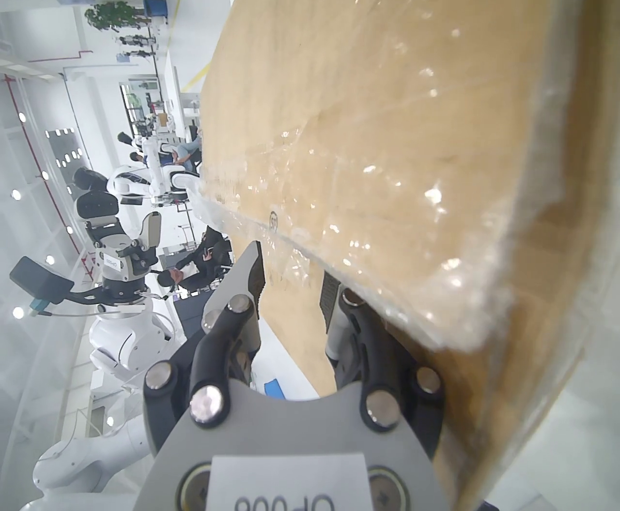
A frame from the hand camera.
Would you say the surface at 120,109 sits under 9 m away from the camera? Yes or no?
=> Yes
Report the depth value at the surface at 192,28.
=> 3.20 m
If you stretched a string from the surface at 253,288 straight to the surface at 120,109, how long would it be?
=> 7.55 m
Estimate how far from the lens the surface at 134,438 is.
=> 0.48 m
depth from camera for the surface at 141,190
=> 1.80 m
